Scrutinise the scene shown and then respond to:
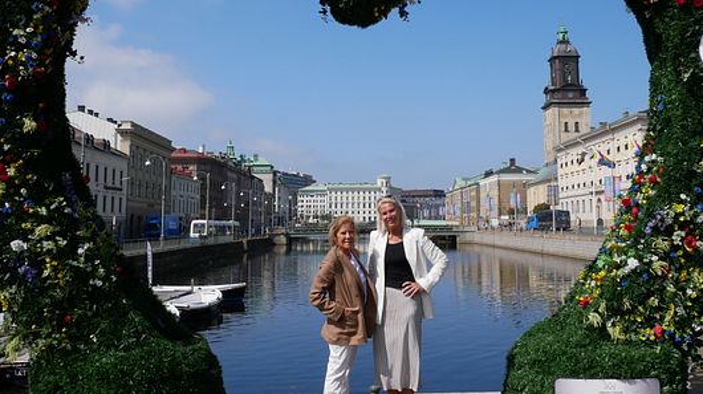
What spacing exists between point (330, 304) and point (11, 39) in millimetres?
4080

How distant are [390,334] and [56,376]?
10.6 ft

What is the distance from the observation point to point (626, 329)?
574 cm

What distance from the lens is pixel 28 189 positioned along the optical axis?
595cm

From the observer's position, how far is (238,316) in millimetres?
26969

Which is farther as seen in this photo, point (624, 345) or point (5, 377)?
point (5, 377)

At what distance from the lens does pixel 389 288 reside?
580 cm

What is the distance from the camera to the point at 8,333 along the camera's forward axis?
5.93m

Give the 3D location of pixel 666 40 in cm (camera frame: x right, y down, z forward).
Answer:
(333, -165, 610)

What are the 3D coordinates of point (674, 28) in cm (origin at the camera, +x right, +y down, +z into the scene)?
(338, -176, 603)

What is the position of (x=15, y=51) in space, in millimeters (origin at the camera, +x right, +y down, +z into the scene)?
(-3301, -1426, 5993)

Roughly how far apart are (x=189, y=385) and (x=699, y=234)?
5325 mm

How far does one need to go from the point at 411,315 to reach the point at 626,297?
2186mm

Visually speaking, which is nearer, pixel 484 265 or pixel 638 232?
pixel 638 232

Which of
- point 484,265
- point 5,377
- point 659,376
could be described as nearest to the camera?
point 659,376

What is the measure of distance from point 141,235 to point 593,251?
54547mm

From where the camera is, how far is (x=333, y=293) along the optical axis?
5756 millimetres

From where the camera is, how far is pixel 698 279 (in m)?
5.69

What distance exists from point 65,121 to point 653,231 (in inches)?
249

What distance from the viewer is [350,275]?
5.70 m

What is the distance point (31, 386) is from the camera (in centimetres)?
575

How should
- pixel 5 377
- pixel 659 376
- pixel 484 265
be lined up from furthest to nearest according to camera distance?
pixel 484 265 > pixel 5 377 > pixel 659 376

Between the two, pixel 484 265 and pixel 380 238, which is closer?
pixel 380 238
